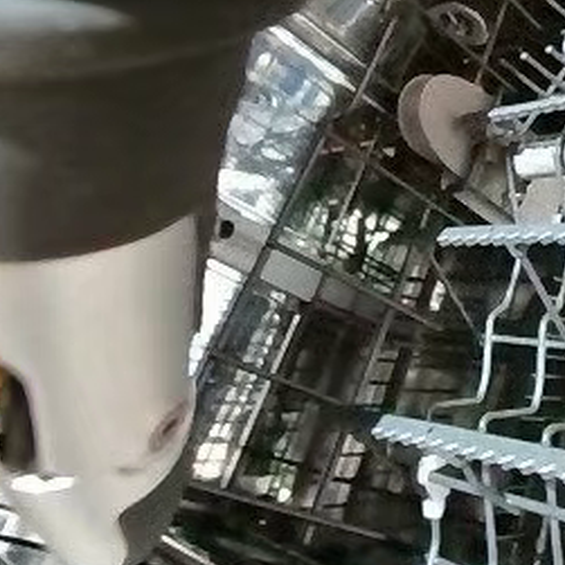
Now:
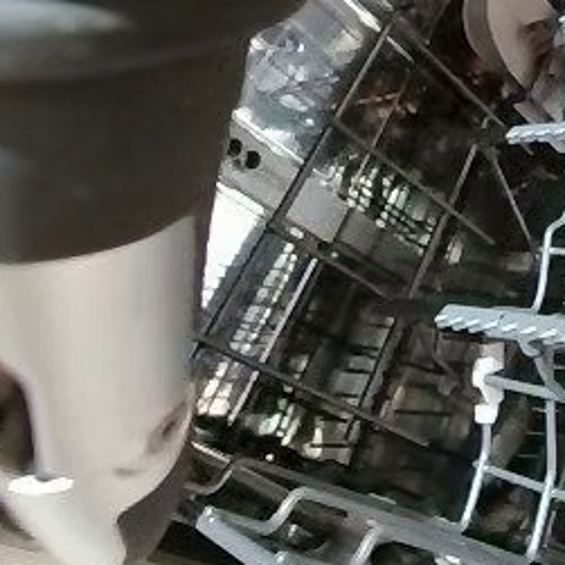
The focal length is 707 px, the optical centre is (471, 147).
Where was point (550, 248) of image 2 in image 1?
[492, 336]
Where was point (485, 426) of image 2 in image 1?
[433, 520]
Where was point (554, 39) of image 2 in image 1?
[487, 131]
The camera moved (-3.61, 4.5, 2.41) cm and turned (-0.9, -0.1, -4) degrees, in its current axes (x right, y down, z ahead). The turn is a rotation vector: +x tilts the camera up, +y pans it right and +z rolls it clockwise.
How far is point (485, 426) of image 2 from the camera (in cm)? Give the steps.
In image 1: (433, 520)
Lens distortion: small
Without the rotation = (433, 520) rotated by (0.9, 0.1, 4) degrees = (409, 502)
Shift in x = 409 − 485 = -76 px
Pixels from centre = 409 − 471 = -62 px
Depth = (focal length × move right − pixels from centre × move ahead) / shift = (707 × (-3.61) − (-62) × 2.41) / (-76) = (-2552.27 − (-149.42)) / (-76) = -2402.85 / (-76) = 31.6 cm
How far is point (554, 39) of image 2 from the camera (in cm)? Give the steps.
In image 1: (487, 131)
Lens distortion: small
Without the rotation = (487, 131) rotated by (0.9, 0.1, 4) degrees = (490, 121)
Shift in y = 121 − 39 = 82 px
Pixels from centre = 121 − 147 = -26 px
Depth = (focal length × move down − pixels from centre × move ahead) / shift = (707 × 4.5 − (-26) × 2.41) / 82 = (3181.5 − (-62.66)) / 82 = 3244.16 / 82 = 39.6 cm
